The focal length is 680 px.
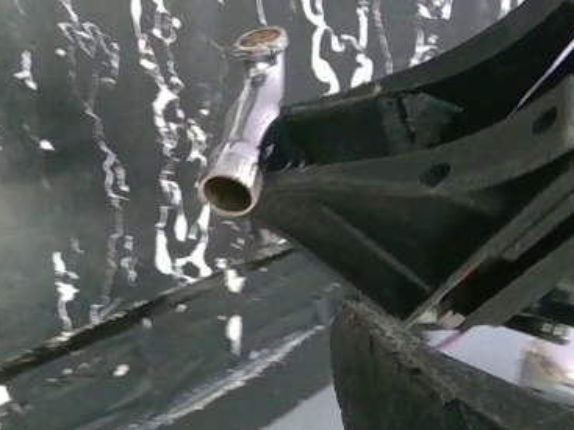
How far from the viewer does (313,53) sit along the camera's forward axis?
43.9 cm

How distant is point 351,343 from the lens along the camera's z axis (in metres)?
0.132

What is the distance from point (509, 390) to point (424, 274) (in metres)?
0.132

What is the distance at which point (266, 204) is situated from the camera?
22.8cm

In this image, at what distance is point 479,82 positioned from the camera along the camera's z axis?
0.757 ft

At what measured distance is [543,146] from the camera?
0.176 meters

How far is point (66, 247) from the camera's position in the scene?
1.038 feet

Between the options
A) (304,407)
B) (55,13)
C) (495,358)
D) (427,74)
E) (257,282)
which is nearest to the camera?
(427,74)

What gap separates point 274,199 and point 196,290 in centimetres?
18.2

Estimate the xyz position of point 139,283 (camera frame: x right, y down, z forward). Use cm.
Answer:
(-7.9, 3.7, 35.8)

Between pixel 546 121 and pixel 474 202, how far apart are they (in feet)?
0.091

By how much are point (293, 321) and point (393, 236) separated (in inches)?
10.26

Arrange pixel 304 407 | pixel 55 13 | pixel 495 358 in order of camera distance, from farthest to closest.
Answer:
pixel 495 358 → pixel 304 407 → pixel 55 13

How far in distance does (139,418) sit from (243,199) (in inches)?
8.32

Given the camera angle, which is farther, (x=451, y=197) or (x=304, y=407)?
(x=304, y=407)

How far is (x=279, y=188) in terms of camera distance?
0.224 meters

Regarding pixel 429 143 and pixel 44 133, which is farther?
pixel 44 133

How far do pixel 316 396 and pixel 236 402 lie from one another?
0.306 ft

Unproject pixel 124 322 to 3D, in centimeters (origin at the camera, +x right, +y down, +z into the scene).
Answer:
(-8.8, 5.9, 35.8)

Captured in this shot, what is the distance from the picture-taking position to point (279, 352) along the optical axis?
466 mm

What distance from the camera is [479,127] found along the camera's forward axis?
0.243 metres

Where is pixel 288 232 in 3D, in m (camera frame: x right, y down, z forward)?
(0.000, 0.006, 0.236)

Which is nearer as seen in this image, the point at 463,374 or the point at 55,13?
the point at 463,374
